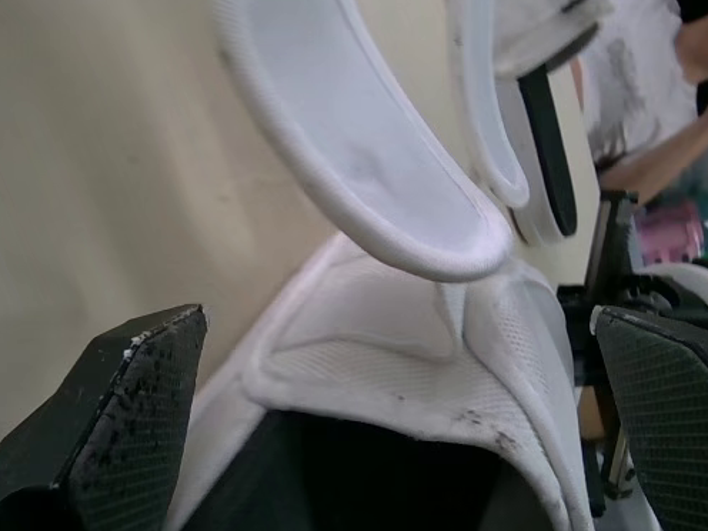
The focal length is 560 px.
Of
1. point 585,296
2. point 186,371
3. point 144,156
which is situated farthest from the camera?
point 585,296

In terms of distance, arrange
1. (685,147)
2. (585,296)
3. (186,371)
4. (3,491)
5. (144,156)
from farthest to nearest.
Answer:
(685,147), (585,296), (144,156), (186,371), (3,491)

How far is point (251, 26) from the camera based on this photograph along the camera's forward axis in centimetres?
7.1

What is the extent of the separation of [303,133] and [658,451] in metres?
0.068

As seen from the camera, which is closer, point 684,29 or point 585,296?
point 585,296

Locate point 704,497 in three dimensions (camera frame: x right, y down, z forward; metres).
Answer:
(0.044, 0.029, 0.069)

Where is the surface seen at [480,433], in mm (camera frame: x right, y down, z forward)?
(20, 27, 90)

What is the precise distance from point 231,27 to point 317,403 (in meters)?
0.063

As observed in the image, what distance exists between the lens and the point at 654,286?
22.2cm

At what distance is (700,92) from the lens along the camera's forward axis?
3.764ft

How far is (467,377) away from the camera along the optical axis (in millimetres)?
98

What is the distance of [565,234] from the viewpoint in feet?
1.214

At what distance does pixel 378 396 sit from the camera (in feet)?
0.320

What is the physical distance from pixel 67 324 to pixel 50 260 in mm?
12

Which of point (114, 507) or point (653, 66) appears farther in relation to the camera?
point (653, 66)

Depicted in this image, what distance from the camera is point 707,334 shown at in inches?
3.03

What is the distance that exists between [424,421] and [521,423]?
17 mm

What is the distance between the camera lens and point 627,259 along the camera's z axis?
230mm

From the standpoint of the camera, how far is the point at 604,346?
0.320 feet

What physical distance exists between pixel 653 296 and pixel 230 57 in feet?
0.672

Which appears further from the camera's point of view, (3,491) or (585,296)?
(585,296)

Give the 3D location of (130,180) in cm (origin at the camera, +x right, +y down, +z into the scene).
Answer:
(-4.6, -1.8, 11.7)
